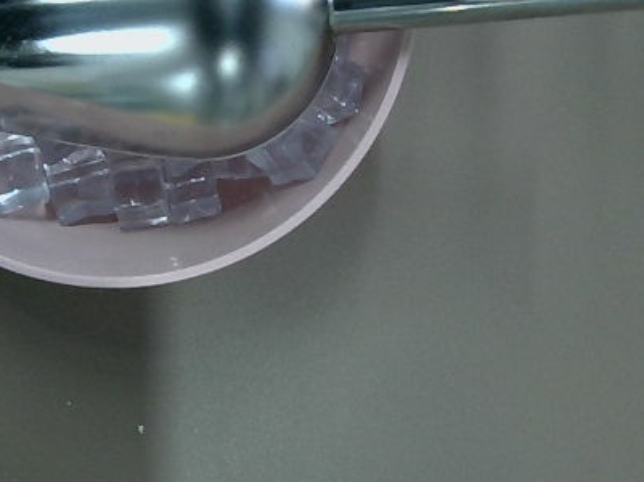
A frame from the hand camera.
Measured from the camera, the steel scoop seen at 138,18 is 22 cm away.
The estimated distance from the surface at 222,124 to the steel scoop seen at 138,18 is 4 cm.
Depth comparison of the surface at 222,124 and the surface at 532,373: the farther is the surface at 532,373.
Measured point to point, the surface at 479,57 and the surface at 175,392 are 21 cm apart.
